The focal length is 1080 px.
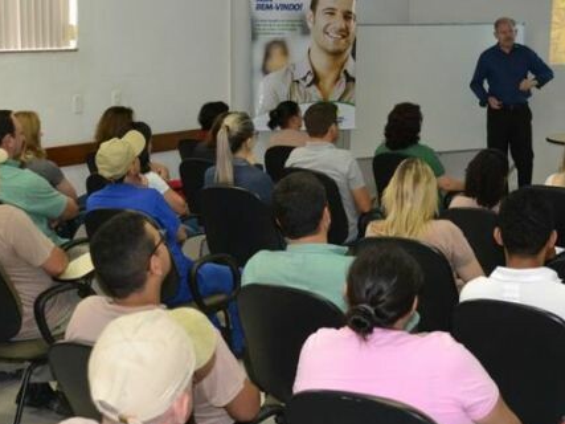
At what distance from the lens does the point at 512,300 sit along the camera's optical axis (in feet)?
10.4

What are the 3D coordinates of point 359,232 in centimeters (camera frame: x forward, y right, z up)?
(588, 42, -11)

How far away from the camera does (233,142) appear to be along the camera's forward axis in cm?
576

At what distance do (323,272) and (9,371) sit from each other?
1.85m

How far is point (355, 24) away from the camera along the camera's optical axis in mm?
10025

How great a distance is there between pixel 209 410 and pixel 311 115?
3198 mm

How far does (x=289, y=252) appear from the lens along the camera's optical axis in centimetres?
343

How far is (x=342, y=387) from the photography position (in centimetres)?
246

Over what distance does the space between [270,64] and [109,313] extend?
669 cm

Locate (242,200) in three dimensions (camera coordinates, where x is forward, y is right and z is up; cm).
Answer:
(506, -19, 5)

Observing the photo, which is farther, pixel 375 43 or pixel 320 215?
pixel 375 43

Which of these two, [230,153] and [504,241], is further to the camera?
[230,153]

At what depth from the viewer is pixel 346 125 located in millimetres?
10024

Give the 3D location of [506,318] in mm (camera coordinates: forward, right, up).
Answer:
(2997, 621, -295)

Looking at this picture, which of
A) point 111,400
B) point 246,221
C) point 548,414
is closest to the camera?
point 111,400

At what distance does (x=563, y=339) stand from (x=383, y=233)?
49.2 inches

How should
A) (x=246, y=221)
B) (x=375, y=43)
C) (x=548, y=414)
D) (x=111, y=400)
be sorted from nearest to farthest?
(x=111, y=400), (x=548, y=414), (x=246, y=221), (x=375, y=43)

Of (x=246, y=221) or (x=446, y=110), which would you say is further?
(x=446, y=110)

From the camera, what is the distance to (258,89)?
31.1 ft

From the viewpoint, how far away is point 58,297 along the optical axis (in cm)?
427

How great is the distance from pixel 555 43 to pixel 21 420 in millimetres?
7623

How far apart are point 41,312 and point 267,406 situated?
1.33m

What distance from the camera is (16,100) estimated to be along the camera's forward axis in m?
7.52
